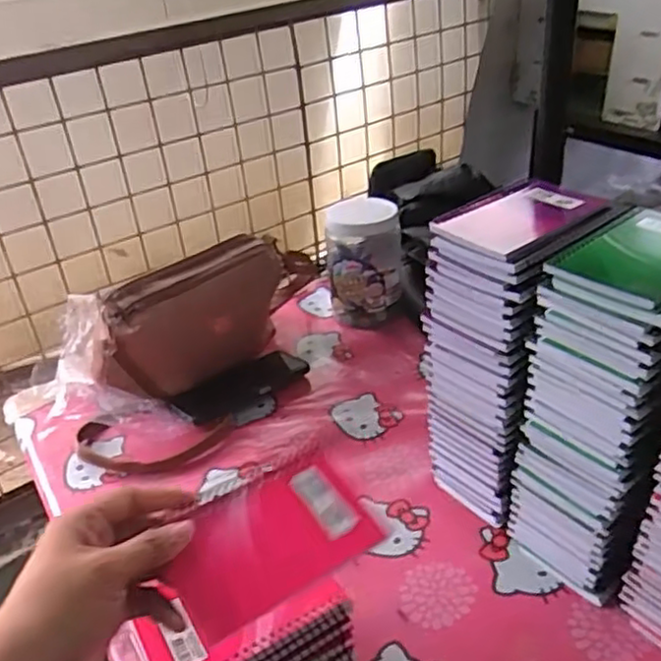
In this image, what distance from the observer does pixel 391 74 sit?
3.485ft

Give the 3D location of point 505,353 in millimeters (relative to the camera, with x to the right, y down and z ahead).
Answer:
(138, 18, 546)

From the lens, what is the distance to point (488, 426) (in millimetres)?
603

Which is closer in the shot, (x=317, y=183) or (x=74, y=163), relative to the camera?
(x=74, y=163)

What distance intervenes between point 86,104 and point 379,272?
16.52 inches

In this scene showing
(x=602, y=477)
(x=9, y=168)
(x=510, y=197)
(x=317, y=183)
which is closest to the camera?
(x=602, y=477)

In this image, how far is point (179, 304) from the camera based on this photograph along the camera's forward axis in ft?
2.600

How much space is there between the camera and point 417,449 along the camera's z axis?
0.748 metres

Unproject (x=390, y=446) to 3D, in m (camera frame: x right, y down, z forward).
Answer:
(0.065, 0.127, 0.756)

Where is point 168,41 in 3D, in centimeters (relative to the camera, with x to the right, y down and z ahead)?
(-19.5, -34.8, 83.3)

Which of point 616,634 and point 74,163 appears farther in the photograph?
point 74,163

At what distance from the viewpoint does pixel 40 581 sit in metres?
0.361

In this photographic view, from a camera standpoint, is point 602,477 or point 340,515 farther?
point 602,477

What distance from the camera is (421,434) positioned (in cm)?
77.3

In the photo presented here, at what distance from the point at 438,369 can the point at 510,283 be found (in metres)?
0.130

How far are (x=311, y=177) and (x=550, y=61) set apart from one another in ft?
1.204

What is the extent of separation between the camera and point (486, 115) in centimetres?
118.1

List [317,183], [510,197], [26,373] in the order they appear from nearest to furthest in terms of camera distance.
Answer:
[510,197], [26,373], [317,183]

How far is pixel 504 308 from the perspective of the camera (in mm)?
524

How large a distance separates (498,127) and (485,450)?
0.745 meters

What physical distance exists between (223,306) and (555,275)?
0.437 metres

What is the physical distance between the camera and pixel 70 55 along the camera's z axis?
77.1cm

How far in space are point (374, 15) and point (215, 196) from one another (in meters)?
0.354
